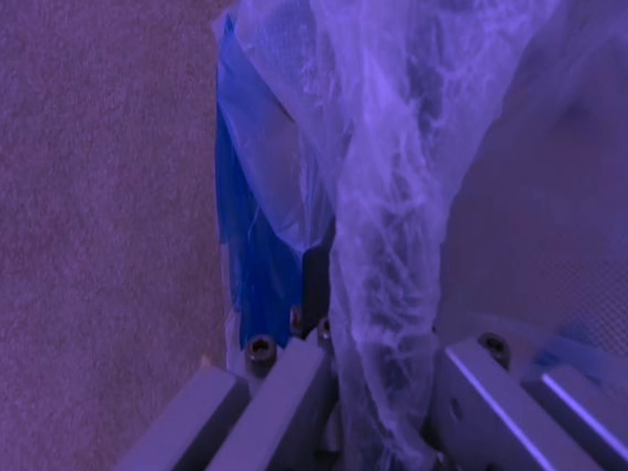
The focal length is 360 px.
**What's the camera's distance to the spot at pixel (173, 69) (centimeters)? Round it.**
38 cm

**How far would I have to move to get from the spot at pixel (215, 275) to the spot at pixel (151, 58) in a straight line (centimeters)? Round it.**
18 cm

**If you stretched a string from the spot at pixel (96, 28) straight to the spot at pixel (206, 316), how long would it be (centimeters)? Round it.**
25 cm

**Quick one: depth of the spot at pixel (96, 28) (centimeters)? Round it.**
36 cm

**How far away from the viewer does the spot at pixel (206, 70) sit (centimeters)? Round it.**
39 cm

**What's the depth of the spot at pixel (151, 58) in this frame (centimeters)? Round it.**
37 cm

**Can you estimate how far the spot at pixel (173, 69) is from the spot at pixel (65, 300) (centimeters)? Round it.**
21 cm

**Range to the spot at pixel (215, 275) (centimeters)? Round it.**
39 cm

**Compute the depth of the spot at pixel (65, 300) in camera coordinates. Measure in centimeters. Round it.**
35 cm

